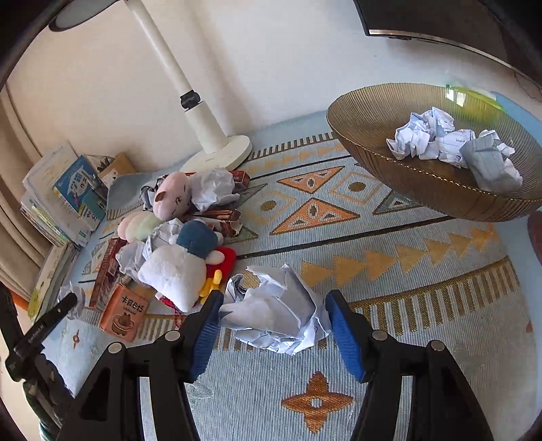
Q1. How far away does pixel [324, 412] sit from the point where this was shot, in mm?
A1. Roughly 95 mm.

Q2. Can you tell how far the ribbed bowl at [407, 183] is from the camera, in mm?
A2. It's roughly 113 mm from the lens.

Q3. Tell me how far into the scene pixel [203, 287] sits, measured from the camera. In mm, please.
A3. Roughly 176 mm from the viewpoint.

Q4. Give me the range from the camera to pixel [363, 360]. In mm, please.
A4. Its depth is about 62 mm.

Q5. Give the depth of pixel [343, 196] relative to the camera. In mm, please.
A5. Roughly 204 mm from the viewpoint.

